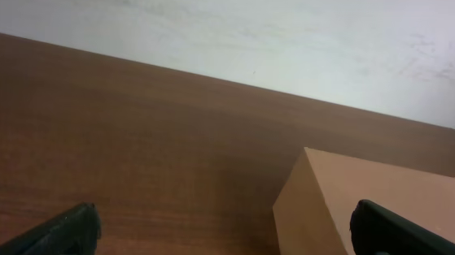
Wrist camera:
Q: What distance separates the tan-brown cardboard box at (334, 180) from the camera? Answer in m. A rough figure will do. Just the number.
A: 0.24
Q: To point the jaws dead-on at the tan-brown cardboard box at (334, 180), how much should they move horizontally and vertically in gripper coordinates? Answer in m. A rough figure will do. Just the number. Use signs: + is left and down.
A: -0.10, 0.08
